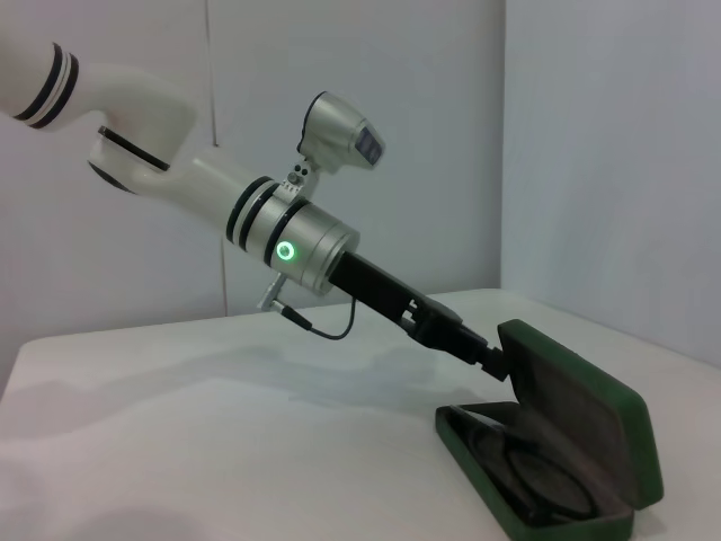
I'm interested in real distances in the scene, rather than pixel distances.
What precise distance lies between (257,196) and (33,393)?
10.68 inches

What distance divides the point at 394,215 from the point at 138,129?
453 mm

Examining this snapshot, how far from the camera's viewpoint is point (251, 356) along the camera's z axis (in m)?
0.656

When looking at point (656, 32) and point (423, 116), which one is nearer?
point (656, 32)

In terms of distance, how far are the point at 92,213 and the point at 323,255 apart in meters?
0.364

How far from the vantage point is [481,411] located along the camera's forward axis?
1.635ft

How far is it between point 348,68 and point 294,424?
43.9 centimetres

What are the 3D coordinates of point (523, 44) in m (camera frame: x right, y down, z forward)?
(0.180, -0.265, 0.800)

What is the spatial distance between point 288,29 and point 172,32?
0.122 meters

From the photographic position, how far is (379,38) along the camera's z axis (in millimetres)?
784

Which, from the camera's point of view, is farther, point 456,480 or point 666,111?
point 666,111

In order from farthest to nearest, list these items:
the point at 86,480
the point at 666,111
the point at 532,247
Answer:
the point at 532,247
the point at 666,111
the point at 86,480

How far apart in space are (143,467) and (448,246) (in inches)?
21.67

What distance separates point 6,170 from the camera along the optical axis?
664 millimetres

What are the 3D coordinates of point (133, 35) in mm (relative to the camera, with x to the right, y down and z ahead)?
(-230, -233, 676)

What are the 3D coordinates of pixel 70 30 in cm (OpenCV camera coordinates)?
(-28.3, -22.9, 65.4)

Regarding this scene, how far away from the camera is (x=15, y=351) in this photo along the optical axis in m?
0.708

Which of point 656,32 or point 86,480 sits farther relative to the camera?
point 656,32

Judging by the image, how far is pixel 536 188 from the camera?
2.651 feet

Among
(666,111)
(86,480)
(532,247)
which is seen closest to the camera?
(86,480)

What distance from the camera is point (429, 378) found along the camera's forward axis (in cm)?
60.2

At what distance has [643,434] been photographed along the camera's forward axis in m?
0.354

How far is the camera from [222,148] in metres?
0.741
